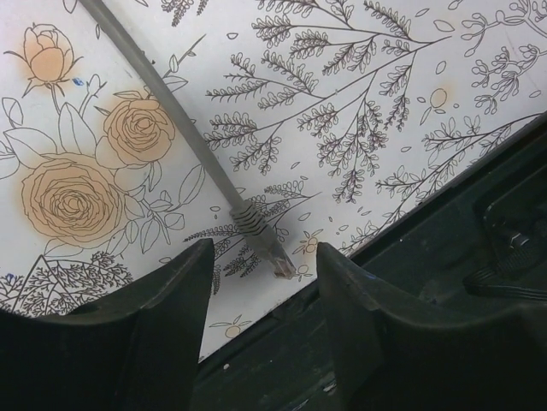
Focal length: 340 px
The spot at <46, 253> appears at a camera distance of 14.5 centimetres.
The distance from the spot at <297, 246> to the spot at <322, 22> is 10.3 centimetres.
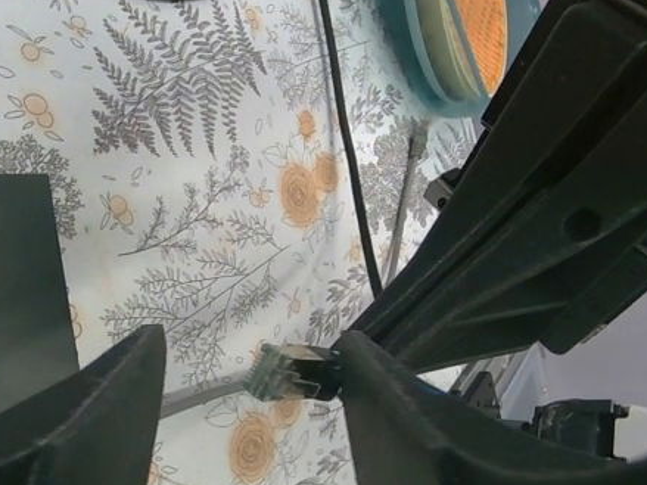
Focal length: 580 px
The spot at <507, 124> appears at a camera distance of 16.9 centimetres.
The distance from the spot at <286, 156> to the spot at <220, 52> is 8.2 centimetres.
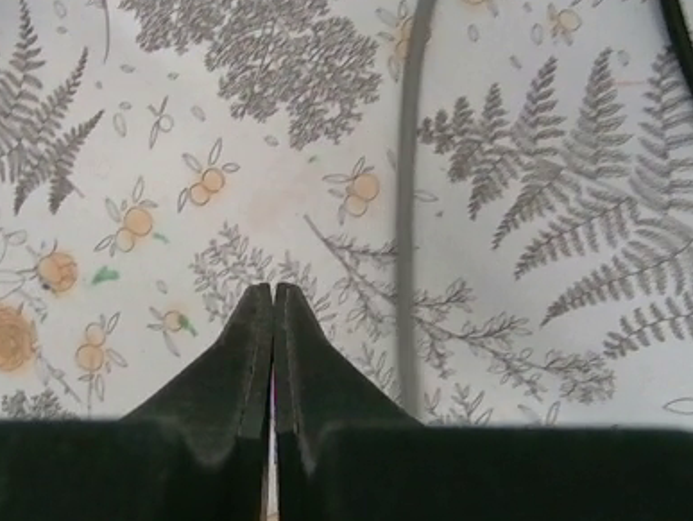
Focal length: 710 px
The spot at <147, 249> appears at a camera distance of 28.1 centimetres.
The distance from the spot at <625, 281> to the spot at <287, 314> is 16.0 centimetres.
